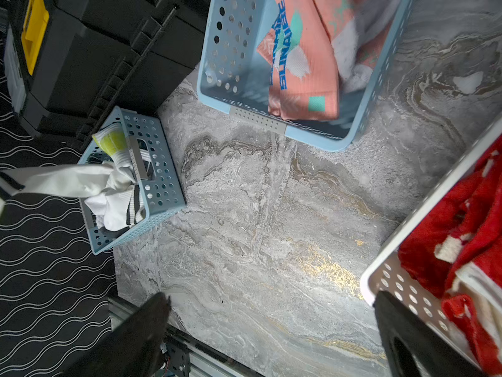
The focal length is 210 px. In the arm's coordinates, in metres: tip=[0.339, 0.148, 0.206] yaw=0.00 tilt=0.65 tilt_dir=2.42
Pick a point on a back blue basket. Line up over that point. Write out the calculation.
Back blue basket: pixel (234, 76)
Where the gripper would land: (353, 220)
Offset right in the picture ≈ -0.166 m
Offset up in the picture ≈ 0.187 m
Picture right, in the arm's axes = (cos(yaw), sin(yaw)) = (cos(0.00), sin(0.00)) = (1.000, 0.000)
Picture up, in the arm's axes = (-sin(yaw), cos(yaw)) = (0.000, 1.000)
Move = offset right × picture right + offset up × picture up = -0.166 × (1.000, 0.000) + 0.187 × (0.000, 1.000) = (-0.166, 0.187) m
Goal = tip + move = (0.339, 0.148) + (-0.166, 0.187) = (0.173, 0.335) m
Length of the move = √((-0.166)² + 0.187²) = 0.250 m
Lined up to begin with (within 0.02 m)? 0.250 ≥ 0.02, so no
